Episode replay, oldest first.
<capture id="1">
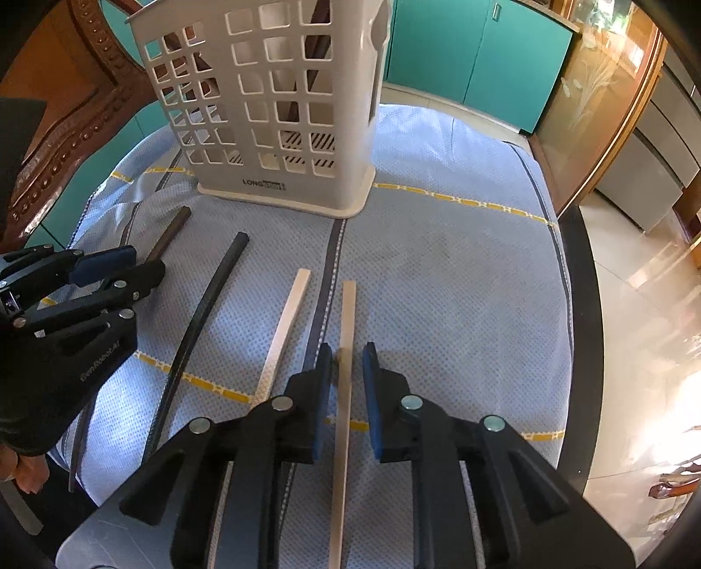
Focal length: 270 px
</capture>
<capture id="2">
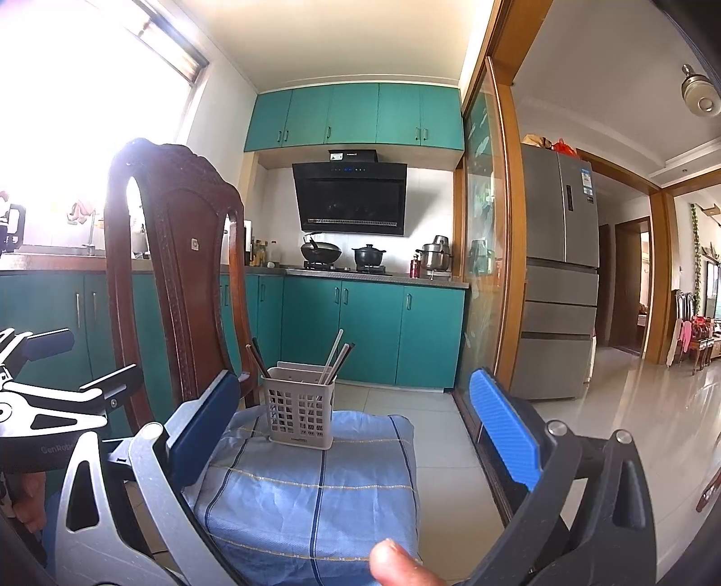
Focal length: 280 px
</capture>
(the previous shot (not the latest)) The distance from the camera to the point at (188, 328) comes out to 13.0 centimeters.
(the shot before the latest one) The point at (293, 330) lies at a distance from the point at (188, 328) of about 6.2 centimeters.
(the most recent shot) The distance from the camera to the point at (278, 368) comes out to 56.7 centimeters.
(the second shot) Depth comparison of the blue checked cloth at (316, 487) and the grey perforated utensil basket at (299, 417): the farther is the grey perforated utensil basket.
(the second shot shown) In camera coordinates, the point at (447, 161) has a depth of 206.7 centimeters.
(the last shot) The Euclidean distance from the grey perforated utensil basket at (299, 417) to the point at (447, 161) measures 224.4 centimeters.
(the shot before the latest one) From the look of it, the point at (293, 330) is 13.4 centimeters from the camera.
